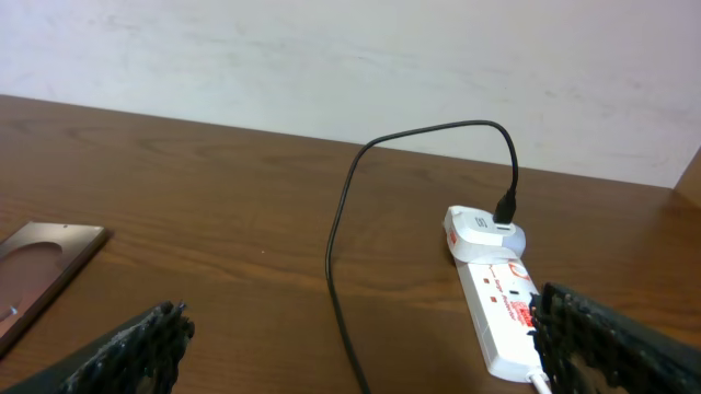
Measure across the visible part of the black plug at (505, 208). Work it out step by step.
Actual size ~ 3.6 cm
Edges: (500, 224), (513, 190)
Size in the image = sqrt((513 - 500)**2 + (224 - 190)**2) = 36 px
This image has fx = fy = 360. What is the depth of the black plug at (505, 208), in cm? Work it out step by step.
Distance from the camera = focal length * actual size / size in the image = 360 * 3.6 / 36 = 36.0 cm
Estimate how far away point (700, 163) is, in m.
0.583
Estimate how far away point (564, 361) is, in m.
0.078
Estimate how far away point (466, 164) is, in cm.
60.1
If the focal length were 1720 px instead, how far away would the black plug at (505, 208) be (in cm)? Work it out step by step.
Distance from the camera = focal length * actual size / size in the image = 1720 * 3.6 / 36 = 172.0 cm
